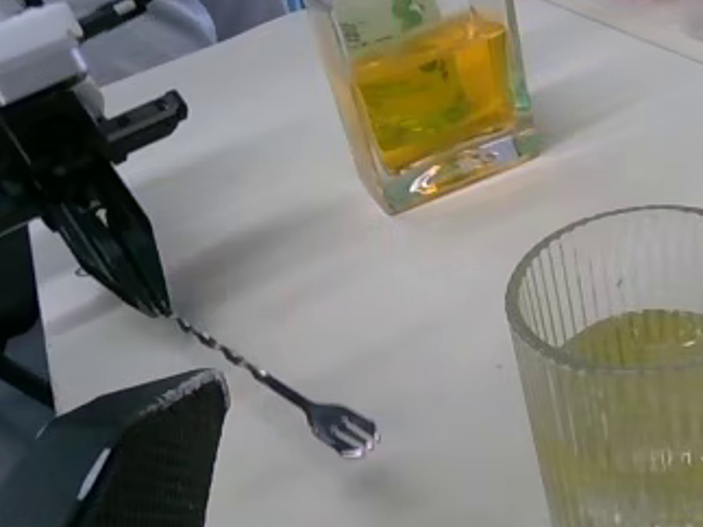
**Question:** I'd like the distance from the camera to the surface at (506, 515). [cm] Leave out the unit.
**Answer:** 26.8

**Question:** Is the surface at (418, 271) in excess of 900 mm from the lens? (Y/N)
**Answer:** N.

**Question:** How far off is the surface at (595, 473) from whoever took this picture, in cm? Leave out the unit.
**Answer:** 20.3

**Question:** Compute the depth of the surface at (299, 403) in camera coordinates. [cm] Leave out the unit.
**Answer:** 32.9

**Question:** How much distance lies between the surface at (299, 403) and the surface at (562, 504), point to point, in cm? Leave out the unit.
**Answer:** 12.9

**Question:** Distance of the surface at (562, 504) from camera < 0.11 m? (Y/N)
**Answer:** N.

